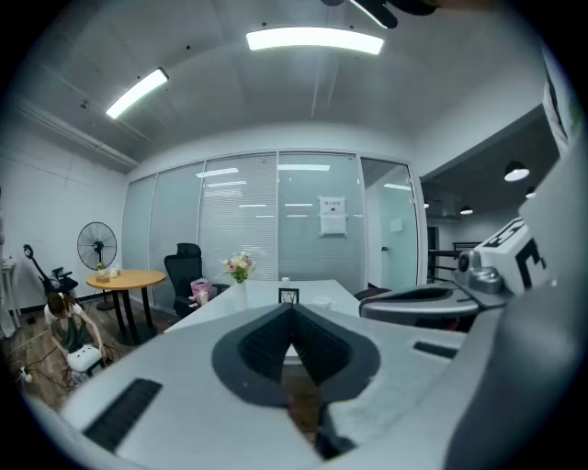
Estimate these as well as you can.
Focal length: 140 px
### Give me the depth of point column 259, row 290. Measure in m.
Approx. 1.10 metres

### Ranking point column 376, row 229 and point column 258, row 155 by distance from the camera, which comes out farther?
Point column 376, row 229

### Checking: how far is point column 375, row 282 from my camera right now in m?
Approx. 2.45 metres

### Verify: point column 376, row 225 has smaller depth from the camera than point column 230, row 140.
No

